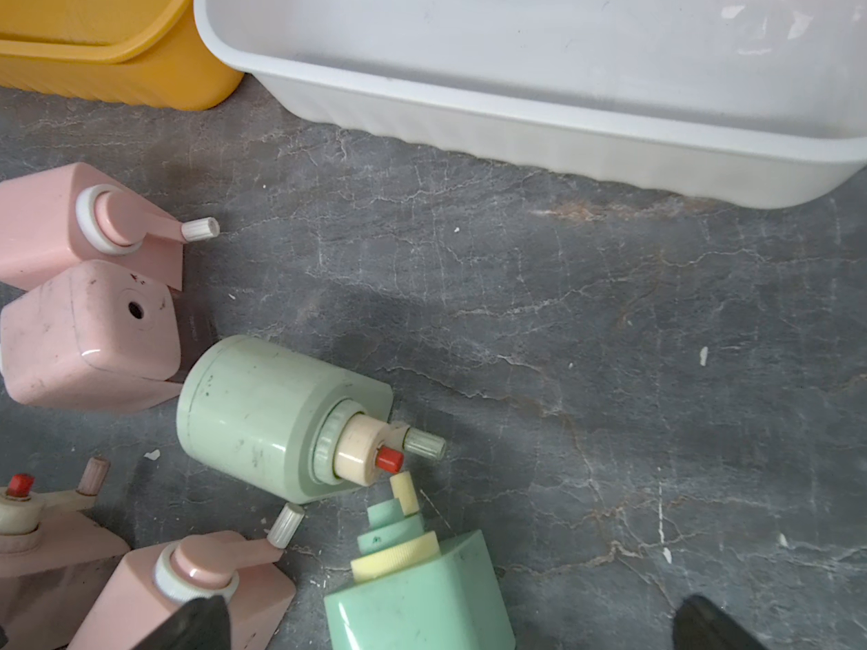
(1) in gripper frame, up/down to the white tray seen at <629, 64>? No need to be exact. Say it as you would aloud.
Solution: Up by one hundred nine millimetres.
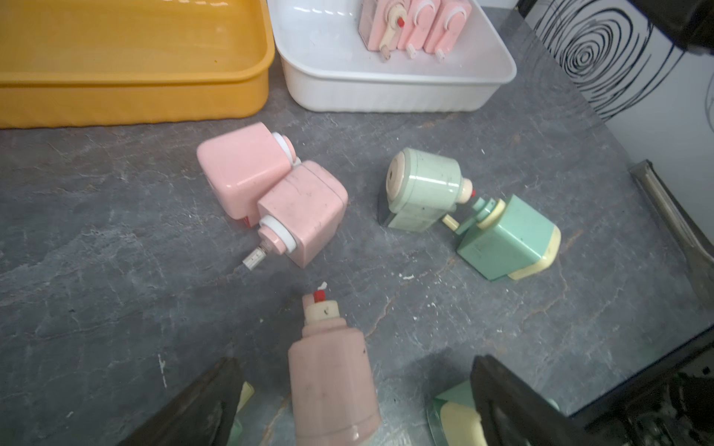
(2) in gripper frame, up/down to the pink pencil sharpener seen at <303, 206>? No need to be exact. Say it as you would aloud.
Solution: Up by nine millimetres.
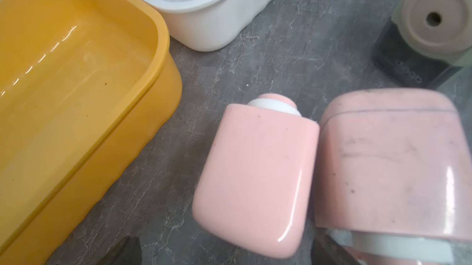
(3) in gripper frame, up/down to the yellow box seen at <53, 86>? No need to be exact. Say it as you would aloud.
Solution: Up by eight millimetres.
